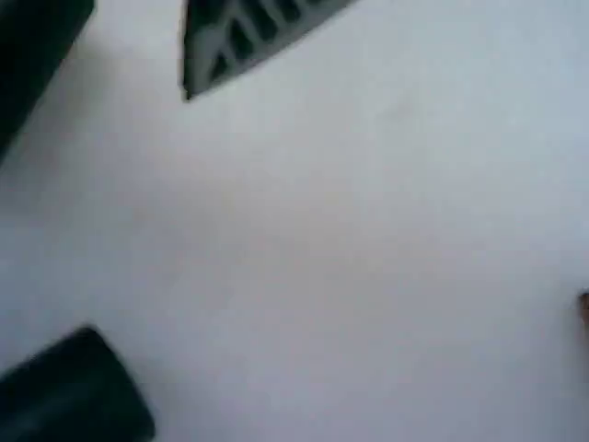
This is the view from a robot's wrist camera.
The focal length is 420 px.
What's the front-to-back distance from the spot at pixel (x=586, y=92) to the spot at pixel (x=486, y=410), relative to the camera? 3 cm.
